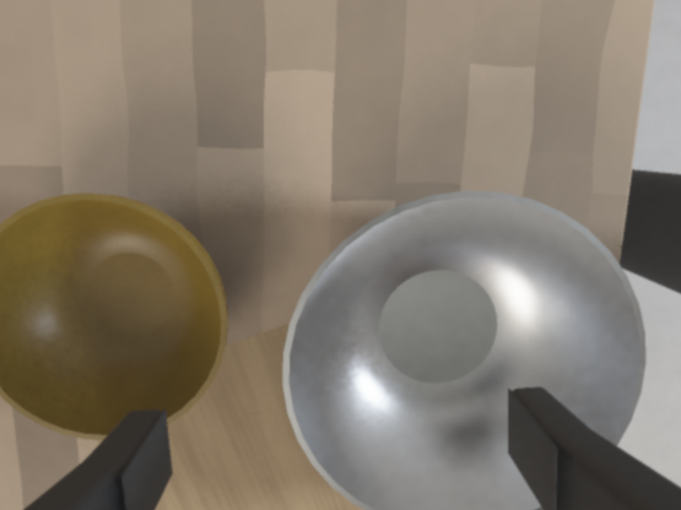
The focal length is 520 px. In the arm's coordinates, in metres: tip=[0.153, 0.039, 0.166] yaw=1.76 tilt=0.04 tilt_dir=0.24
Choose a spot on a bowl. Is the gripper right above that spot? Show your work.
Bowl: at (452, 353)
Going straight down, the gripper lands at: (331, 286)
Error right in the image ~ 0.070 m
Error up in the image ~ -0.053 m
Image right, in the arm's axes = (cos(yaw), sin(yaw)) = (cos(1.76), sin(1.76)) = (-0.188, 0.982)
Image up, in the arm's axes = (-sin(yaw), cos(yaw)) = (-0.982, -0.188)
Move = error right * image right + error up * image up = 0.070 * (-0.188, 0.982) + (-0.053) * (-0.982, -0.188) = (0.039, 0.079) m
Goal = tip + move = (0.153, 0.039) + (0.039, 0.079) = (0.192, 0.118) m
Distance to move = sqrt(0.039**2 + 0.079**2) = 0.088 m
Lined up (within 0.02 m)? 0.088 >= 0.02, so no
